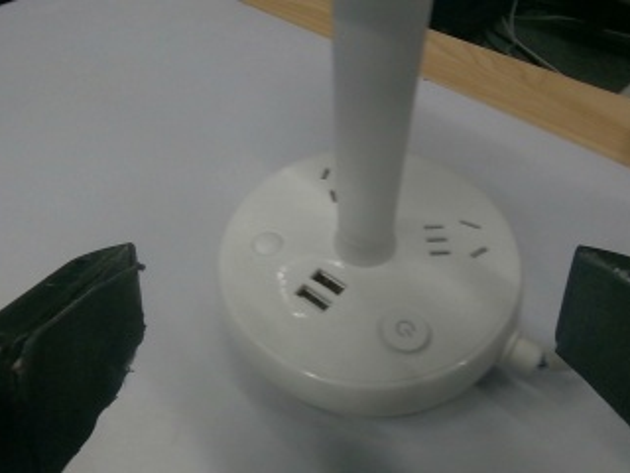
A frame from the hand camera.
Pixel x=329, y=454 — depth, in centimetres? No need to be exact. About 15 cm from the camera.
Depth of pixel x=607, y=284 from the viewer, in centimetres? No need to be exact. 8 cm or so.
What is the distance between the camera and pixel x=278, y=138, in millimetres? The depth is 259 mm.
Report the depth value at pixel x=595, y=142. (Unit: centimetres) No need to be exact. Roughly 28 cm from the viewpoint.
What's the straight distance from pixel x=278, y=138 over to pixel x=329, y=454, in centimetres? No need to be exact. It's about 18 cm.
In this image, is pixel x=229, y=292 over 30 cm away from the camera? No
